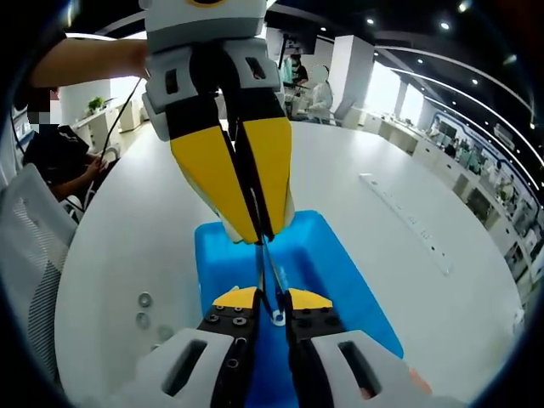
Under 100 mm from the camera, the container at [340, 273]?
no
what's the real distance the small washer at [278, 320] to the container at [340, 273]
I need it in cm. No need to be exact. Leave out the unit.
7
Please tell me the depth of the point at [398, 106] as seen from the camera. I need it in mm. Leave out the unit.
3582
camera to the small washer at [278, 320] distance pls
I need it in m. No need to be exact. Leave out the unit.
0.13
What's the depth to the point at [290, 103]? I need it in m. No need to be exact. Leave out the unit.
1.96
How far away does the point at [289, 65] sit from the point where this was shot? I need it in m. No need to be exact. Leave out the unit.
1.33
